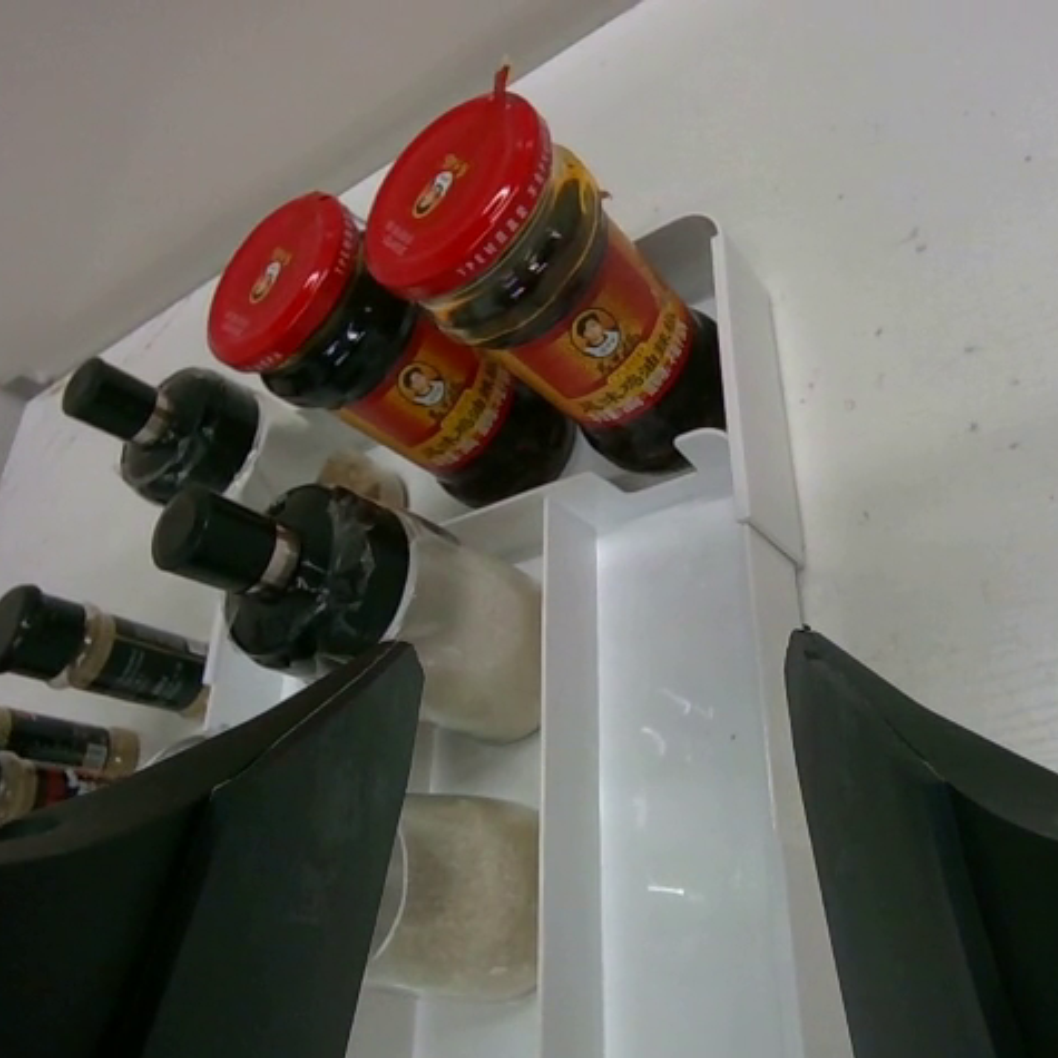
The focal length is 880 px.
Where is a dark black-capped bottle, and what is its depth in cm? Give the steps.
Position in the image: (70, 644)
Endpoints: (88, 688), (106, 612)
Size in the image = √((106 − 88)² + (688 − 612)²) = 78 px
Physical size ≈ 3.5 cm
Distance from the camera = focal length × physical size ÷ size in the image = 880 × 3.5 ÷ 78 = 39.5 cm
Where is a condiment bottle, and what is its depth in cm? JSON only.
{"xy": [488, 228], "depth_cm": 23.0}
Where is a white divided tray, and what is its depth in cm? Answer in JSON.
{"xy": [682, 947], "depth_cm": 26.5}
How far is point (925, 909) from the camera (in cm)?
8.1
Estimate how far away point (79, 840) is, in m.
0.066
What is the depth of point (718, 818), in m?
0.275
